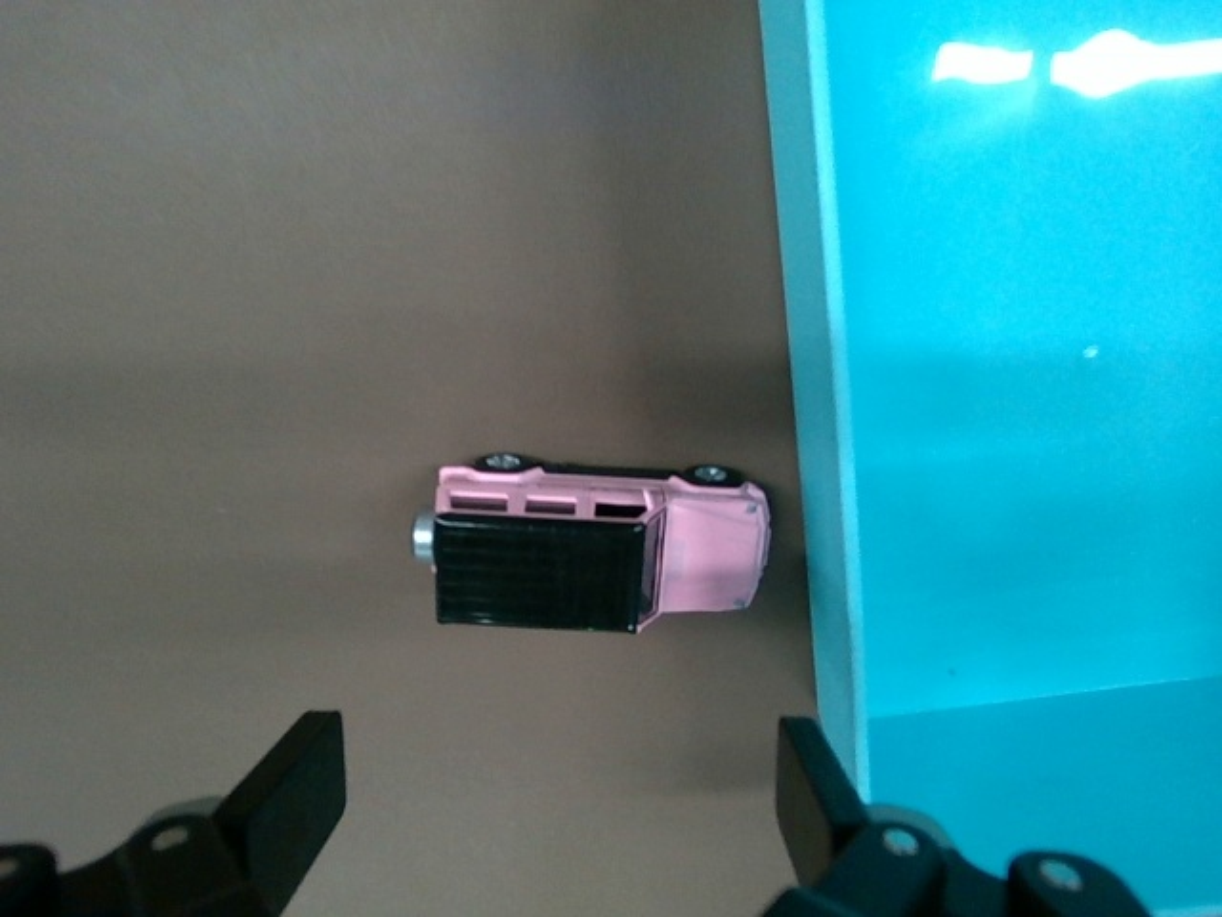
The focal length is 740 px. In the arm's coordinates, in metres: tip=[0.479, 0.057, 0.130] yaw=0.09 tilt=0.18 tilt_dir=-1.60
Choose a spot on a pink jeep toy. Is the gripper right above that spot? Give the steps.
Pink jeep toy: at (531, 543)
Going straight down, the gripper lands at: (586, 558)
Gap right in the image ≈ -0.019 m
Gap up in the image ≈ 0.006 m
Image right, in the arm's axes = (cos(yaw), sin(yaw)) = (cos(0.09), sin(0.09)) = (0.996, 0.090)
Image up, in the arm's axes = (-sin(yaw), cos(yaw)) = (-0.090, 0.996)
Move = gap right · image right + gap up · image up = -0.019 · (0.996, 0.090) + 0.006 · (-0.090, 0.996) = (-0.019, 0.004) m
Target = tip + move = (0.479, 0.057) + (-0.019, 0.004) = (0.460, 0.061) m
Length of the move = √((-0.019)² + 0.004²) = 0.019 m
Lined up (within 0.02 m)? 0.019 < 0.02, so yes
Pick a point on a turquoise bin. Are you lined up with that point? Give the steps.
Turquoise bin: at (999, 167)
Going straight down, the gripper lands at: (586, 558)
Gap right in the image ≈ 0.145 m
Gap up in the image ≈ 0.127 m
Image right, in the arm's axes = (cos(yaw), sin(yaw)) = (cos(0.09), sin(0.09)) = (0.996, 0.090)
Image up, in the arm's axes = (-sin(yaw), cos(yaw)) = (-0.090, 0.996)
Move = gap right · image right + gap up · image up = 0.145 · (0.996, 0.090) + 0.127 · (-0.090, 0.996) = (0.133, 0.140) m
Target = tip + move = (0.479, 0.057) + (0.133, 0.140) = (0.612, 0.197) m
Length of the move = √(0.133² + 0.140²) = 0.193 m
Lined up (within 0.02 m)? 0.193 ≥ 0.02, so no
